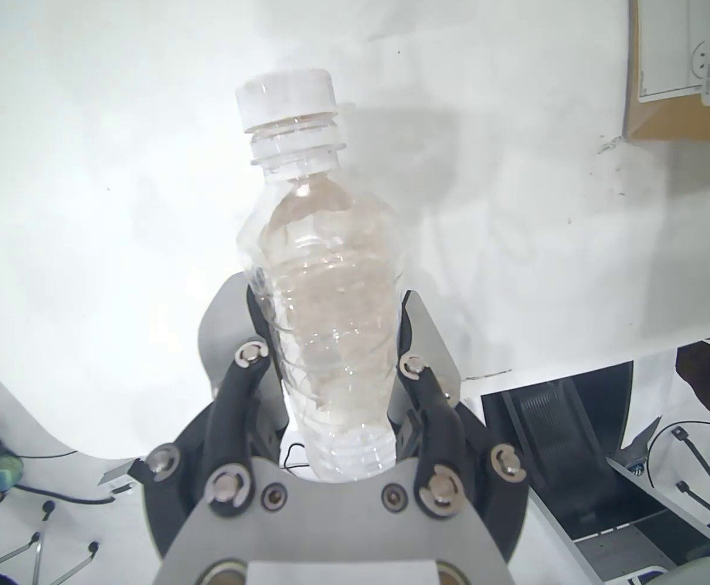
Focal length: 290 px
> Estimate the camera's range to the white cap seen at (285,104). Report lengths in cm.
Approximately 8.0cm.
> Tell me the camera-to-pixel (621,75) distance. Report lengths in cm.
Approximately 12.8cm.
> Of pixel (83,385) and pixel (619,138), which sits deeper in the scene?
Pixel (83,385).
